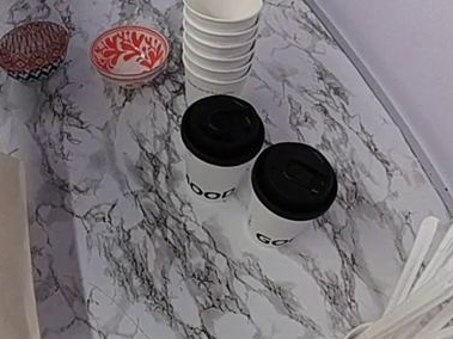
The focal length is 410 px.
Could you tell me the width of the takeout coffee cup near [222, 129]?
8.0 centimeters

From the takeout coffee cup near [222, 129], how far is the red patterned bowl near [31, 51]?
38.2 centimeters

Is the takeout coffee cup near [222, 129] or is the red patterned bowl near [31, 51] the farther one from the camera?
the red patterned bowl

